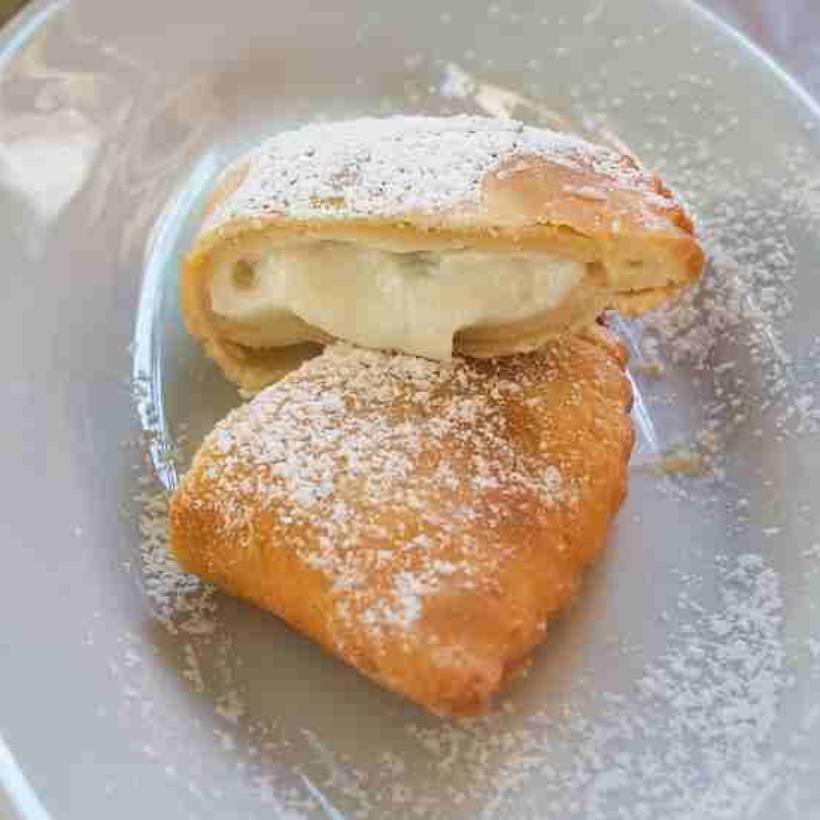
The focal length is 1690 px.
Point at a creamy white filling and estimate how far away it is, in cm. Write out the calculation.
Pixel: (386, 292)
Endpoints: (213, 298), (574, 287)
Span in the image = √((574 − 213)² + (298 − 287)²) = 361 px
Real span ≈ 6.0 cm
Depth = focal length × real span ÷ span in the image = 1690 × 6.0 ÷ 361 = 28.1 cm
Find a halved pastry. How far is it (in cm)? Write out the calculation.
Pixel: (424, 242)
Endpoints: (187, 264), (688, 219)
Span in the image = √((688 − 187)² + (264 − 219)²) = 503 px
Real span ≈ 8.3 cm
Depth = focal length × real span ÷ span in the image = 1690 × 8.3 ÷ 503 = 27.9 cm
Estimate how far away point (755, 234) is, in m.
0.308
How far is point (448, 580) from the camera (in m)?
0.249
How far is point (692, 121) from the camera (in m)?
0.328
